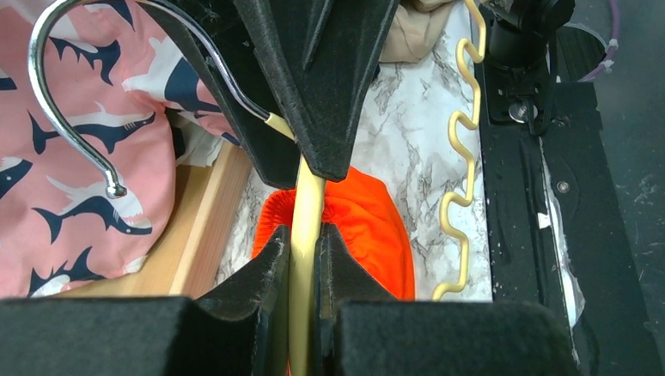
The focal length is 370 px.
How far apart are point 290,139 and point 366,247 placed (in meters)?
0.213

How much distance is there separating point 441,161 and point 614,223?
17.4 cm

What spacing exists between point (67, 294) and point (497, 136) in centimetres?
53.6

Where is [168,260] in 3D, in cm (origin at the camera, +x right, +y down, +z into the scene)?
(-19.0, 8.4, 42.7)

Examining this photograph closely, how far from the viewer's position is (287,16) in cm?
11.1

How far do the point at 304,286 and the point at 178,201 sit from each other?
0.390 meters

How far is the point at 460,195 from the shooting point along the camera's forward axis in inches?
15.81

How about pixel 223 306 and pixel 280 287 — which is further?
pixel 280 287

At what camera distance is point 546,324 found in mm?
33

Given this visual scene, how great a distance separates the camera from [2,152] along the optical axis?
386 millimetres

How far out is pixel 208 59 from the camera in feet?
0.437

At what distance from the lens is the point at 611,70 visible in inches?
16.94

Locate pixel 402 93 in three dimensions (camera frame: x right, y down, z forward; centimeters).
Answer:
(9.0, -12.2, 47.7)

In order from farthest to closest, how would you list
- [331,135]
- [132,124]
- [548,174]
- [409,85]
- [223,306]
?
[409,85]
[548,174]
[132,124]
[331,135]
[223,306]

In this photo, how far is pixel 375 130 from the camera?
1.508ft

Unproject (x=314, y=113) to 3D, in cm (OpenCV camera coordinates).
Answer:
(-0.6, -2.3, 11.7)

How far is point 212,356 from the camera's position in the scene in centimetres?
4.8

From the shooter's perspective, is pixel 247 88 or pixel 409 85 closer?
pixel 247 88

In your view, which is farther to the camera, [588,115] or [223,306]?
[588,115]

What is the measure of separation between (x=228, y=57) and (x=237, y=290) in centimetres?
9.1

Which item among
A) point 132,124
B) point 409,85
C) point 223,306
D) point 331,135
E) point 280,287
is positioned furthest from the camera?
point 409,85

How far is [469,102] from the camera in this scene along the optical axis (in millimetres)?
452

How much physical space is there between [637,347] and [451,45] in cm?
38.4
